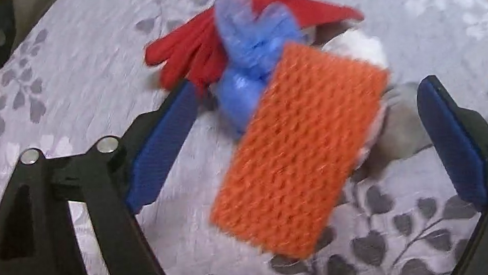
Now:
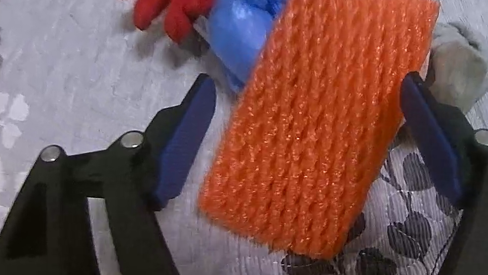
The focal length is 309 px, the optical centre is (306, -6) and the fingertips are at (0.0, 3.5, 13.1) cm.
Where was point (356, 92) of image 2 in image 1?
[320, 140]
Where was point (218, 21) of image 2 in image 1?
[224, 89]
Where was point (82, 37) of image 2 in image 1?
[116, 93]
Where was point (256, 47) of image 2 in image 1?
[252, 108]
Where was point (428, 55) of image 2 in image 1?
[382, 111]
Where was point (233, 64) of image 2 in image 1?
[236, 120]
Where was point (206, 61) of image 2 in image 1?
[218, 115]
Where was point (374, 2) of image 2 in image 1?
[335, 75]
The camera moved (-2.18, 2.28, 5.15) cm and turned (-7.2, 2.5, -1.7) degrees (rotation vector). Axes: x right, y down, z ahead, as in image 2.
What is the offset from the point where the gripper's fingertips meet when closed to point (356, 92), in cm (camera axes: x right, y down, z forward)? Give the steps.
In image 1: (320, 140)
Lens distortion: significant, but it mostly cancels in the depth
With the camera's turn undone = (320, 140) rotated by (7.2, -2.5, 1.7) degrees = (303, 95)
Parallax in x = 303 − 356 = -53 px
Pixels from centre = 303 − 306 = -3 px
Depth = (focal length × move right − pixels from centre × move ahead) / parallax = (309 × (-2.18) − (-3) × 5.15) / (-53) = (-673.62 − (-15.45)) / (-53) = -658.17 / (-53) = 12.4 cm
Right of the camera ≈ 2.1 cm
Down from the camera ≈ 4.1 cm
From the fingertips = (right, down, depth) − fingertips = (2.1, 4.1, 12.4) − (0.0, 3.5, 13.1) = (2.1, 0.6, -0.7) cm
Between the fingers? maybe
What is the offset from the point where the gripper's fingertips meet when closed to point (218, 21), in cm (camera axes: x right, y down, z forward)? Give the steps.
In image 1: (224, 89)
Lens distortion: too large to triangulate
Estimated depth ≈ 14.2 cm
Right of the camera ≈ -4.2 cm
Down from the camera ≈ 1.3 cm
From the fingertips = (right, down, depth) − fingertips = (-4.2, 1.3, 14.2) − (0.0, 3.5, 13.1) = (-4.2, -2.2, 1.1) cm
Between the fingers? no
